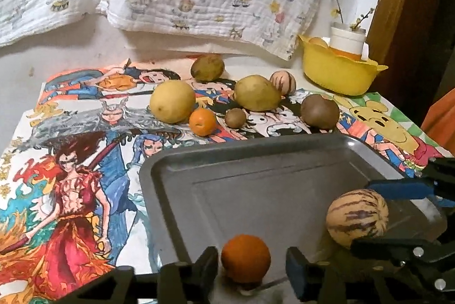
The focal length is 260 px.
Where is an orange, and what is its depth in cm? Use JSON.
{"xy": [245, 258], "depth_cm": 15.4}
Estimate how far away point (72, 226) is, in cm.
17.4
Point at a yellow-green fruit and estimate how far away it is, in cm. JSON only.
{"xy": [256, 92], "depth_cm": 35.3}
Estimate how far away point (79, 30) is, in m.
0.33
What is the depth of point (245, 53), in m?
0.54
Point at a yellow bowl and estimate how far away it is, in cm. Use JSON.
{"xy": [339, 69], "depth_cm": 48.4}
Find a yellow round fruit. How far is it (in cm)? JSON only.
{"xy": [172, 101], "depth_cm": 28.4}
